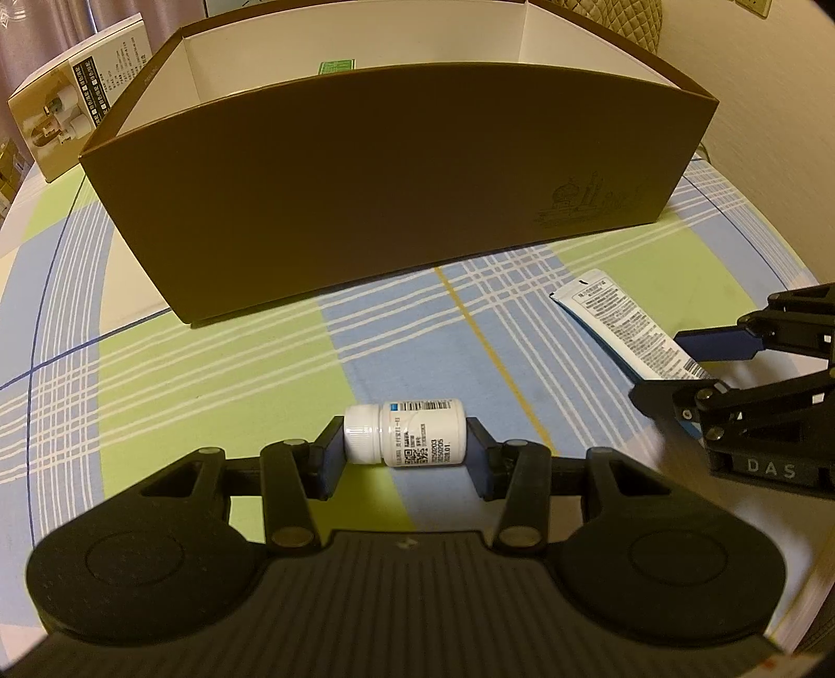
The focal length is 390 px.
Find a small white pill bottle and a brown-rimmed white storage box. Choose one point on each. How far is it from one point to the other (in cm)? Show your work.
Small white pill bottle: pixel (401, 432), depth ~ 14.0 cm
Brown-rimmed white storage box: pixel (479, 125), depth ~ 14.9 cm
Offset across the image ~ 13.0 cm
Depth offset = 14.9 - 14.0 = 0.9 cm
Total distance = sqrt(offset across the image**2 + depth offset**2) = sqrt(13.0**2 + 0.9**2) = 13.0 cm
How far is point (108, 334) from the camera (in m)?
0.195
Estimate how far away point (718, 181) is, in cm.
30.6
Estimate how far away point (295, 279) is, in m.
0.196
